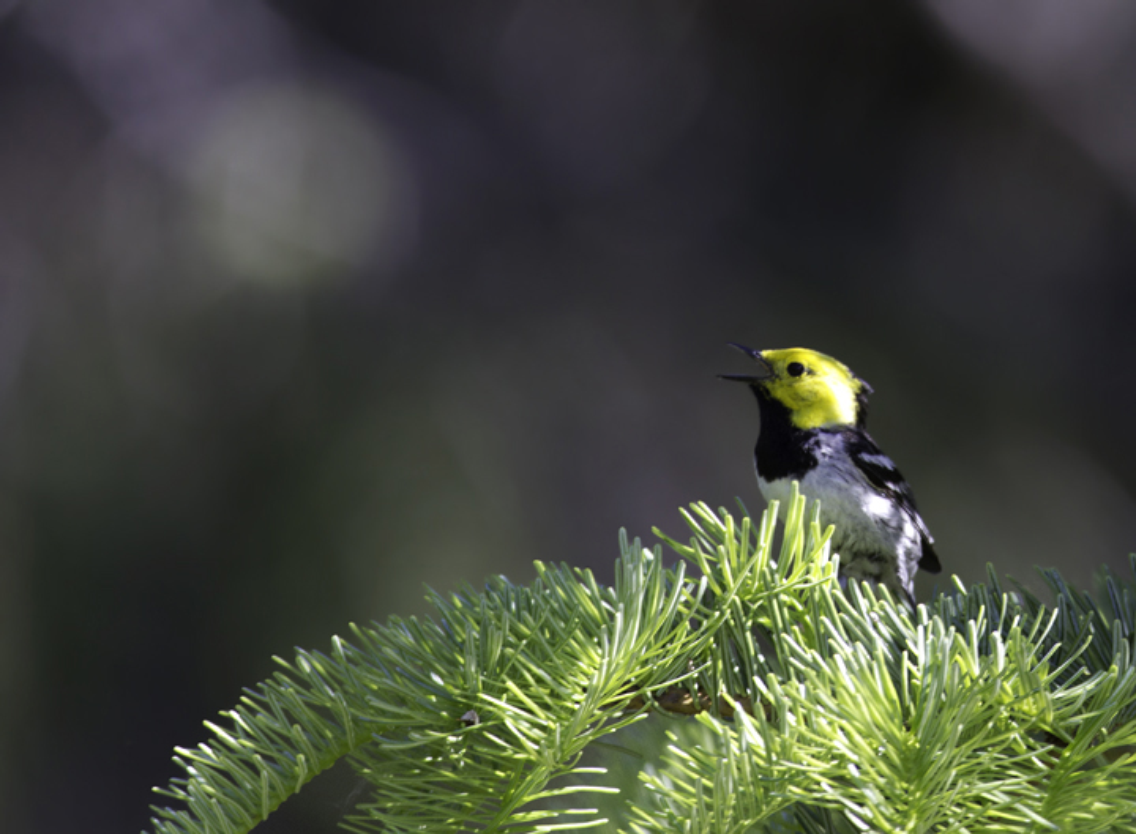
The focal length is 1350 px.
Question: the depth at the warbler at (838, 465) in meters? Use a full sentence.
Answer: The range from the camera to the warbler at (838, 465) is 0.326 m.

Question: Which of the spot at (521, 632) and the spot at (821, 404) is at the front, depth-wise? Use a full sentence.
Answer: Of the spot at (821, 404) and the spot at (521, 632), the one nearer the lens is the spot at (521, 632).

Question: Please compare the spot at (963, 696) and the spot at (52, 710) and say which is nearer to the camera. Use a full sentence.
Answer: Measured from the camera, the closer of the spot at (963, 696) and the spot at (52, 710) is the spot at (963, 696).

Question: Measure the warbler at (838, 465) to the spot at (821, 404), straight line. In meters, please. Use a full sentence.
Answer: The estimated distance from the spot at (821, 404) to the warbler at (838, 465) is 0.027 m.

